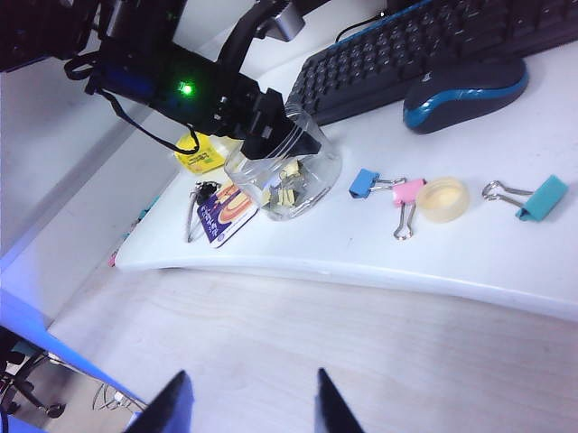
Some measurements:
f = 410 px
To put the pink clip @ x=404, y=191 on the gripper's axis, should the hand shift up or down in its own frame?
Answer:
down
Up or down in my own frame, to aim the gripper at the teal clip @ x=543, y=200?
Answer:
down
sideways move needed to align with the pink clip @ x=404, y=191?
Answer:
right by 8.7 cm
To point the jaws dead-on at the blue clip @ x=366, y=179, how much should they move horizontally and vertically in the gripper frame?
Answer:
right by 6.5 cm, down by 7.6 cm
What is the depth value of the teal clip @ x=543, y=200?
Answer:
22.6 cm
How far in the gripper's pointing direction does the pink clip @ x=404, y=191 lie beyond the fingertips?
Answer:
21.2 cm
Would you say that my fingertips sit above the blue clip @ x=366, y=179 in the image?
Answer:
no
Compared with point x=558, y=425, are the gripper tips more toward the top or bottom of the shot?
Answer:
top
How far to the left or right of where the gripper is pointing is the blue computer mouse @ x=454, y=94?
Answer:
right by 12.7 cm
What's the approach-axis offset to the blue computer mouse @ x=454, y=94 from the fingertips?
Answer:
25.9 cm
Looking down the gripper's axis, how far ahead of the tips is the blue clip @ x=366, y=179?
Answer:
25.4 cm
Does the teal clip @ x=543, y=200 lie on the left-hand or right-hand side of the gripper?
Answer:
right
